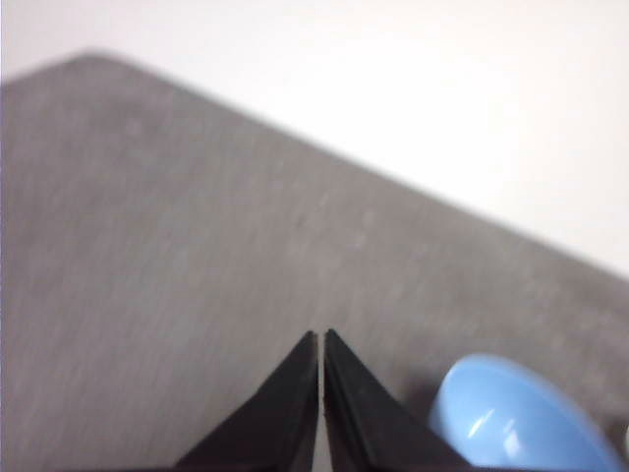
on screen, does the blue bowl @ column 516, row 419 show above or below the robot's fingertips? below
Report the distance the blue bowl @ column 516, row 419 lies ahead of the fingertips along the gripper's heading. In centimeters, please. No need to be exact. ~15 cm
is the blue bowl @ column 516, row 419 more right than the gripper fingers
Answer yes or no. yes
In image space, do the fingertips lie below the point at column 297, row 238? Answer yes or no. yes
